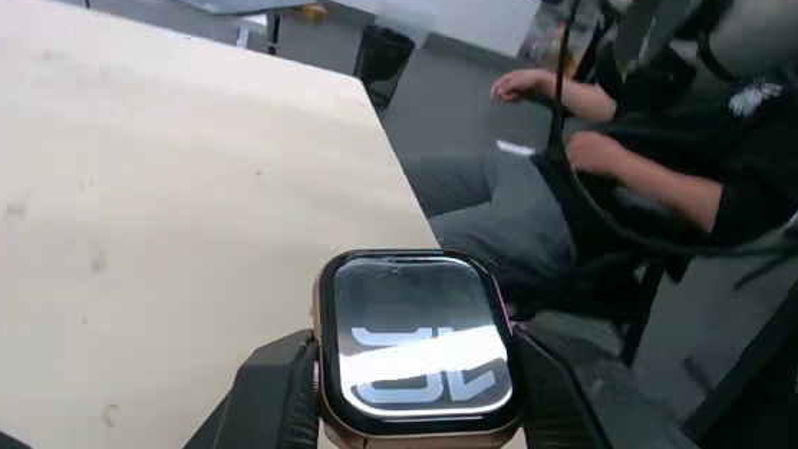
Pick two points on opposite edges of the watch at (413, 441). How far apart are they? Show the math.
Actual size ≈ 2.8 cm
Opposite edges: (339, 446), (511, 436)
Size in the image = √((511 - 339)² + (446 - 436)²) = 172 px
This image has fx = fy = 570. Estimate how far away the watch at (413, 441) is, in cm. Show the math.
Depth = focal length × actual size / size in the image = 570 × 2.8 / 172 = 9.3 cm
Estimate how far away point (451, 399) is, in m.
0.09
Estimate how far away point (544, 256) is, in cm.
104.0
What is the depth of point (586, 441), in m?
0.07
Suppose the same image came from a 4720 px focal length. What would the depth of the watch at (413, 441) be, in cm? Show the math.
Depth = focal length × actual size / size in the image = 4720 × 2.8 / 172 = 76.8 cm
